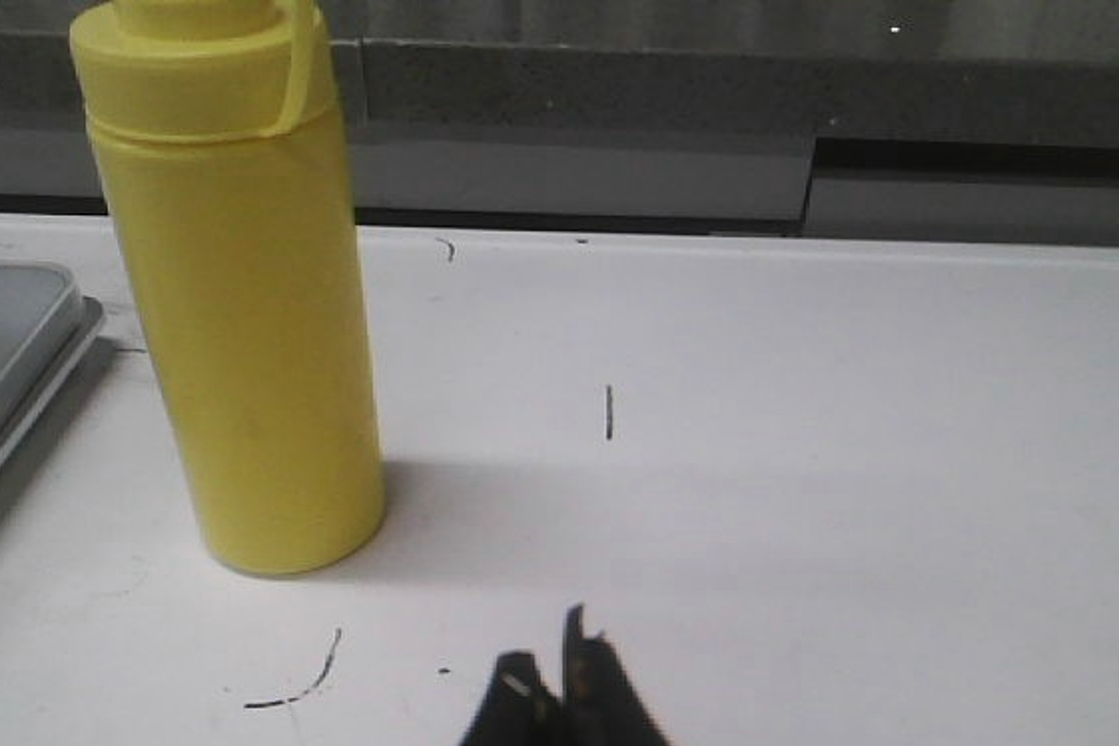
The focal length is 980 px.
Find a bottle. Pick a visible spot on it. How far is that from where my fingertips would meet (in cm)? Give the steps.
Where the fingertips would meet: at (565, 725), depth ~ 11.7 cm
Bottle: at (238, 300), depth ~ 25.5 cm
Forward = object depth - fingertip depth = 25.5 - 11.7 = 13.8 cm
Right of the fingertips ~ -8.1 cm
Down from the fingertips ~ -7.2 cm
Total distance = sqrt(forward**2 + right**2 + down**2) = sqrt(13.8**2 + (-8.1)**2 + (-7.2)**2) = 17.5 cm
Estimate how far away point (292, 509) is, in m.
0.300
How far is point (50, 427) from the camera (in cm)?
38.2
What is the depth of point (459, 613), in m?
0.310
